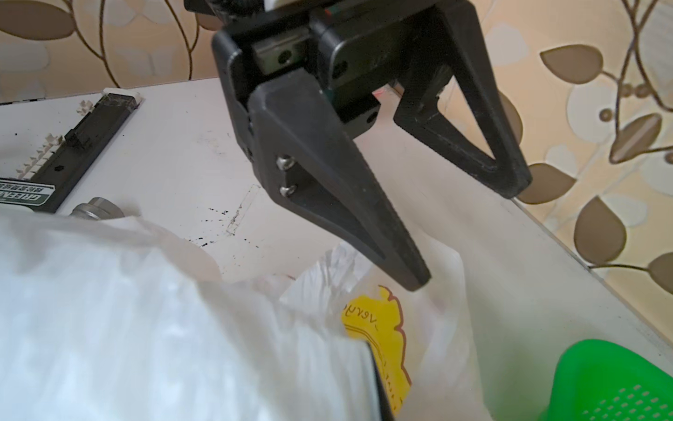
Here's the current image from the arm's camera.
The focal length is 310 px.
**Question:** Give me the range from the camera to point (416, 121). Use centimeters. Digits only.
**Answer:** 15.3

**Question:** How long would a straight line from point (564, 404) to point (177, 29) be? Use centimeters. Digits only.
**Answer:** 75.9

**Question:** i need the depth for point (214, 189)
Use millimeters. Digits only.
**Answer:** 447

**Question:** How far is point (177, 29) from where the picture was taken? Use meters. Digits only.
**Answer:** 0.593

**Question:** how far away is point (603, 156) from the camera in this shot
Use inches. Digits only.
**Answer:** 16.8

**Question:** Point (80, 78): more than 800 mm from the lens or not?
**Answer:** No

